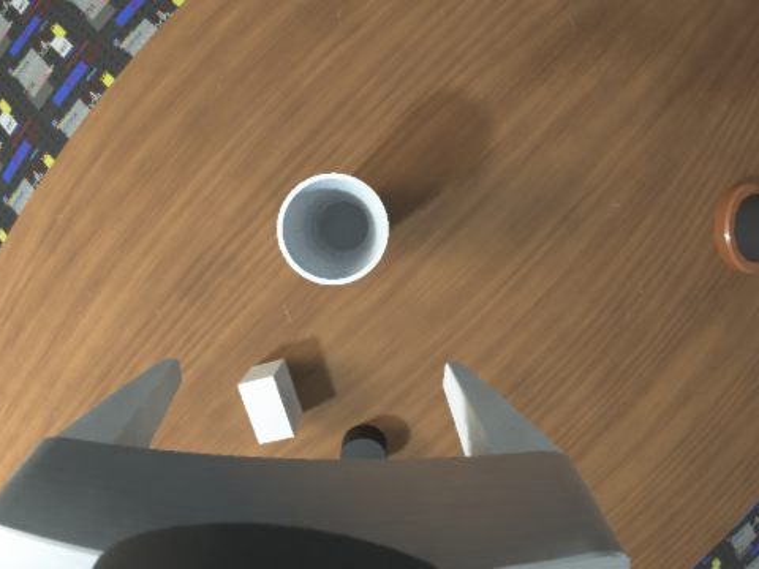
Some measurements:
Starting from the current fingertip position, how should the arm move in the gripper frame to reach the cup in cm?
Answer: right by 0.4, up by 0.2, forward by 23.3
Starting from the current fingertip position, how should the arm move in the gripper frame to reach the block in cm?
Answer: left by 4.3, down by 12.3, forward by 16.7
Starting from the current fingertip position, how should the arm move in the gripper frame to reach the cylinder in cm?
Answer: right by 3.3, down by 16.7, forward by 17.2
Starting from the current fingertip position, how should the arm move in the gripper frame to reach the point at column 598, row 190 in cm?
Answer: right by 23.7, up by 4.4, forward by 22.9
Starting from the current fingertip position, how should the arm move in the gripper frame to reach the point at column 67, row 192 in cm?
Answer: left by 25.6, up by 3.6, forward by 26.4
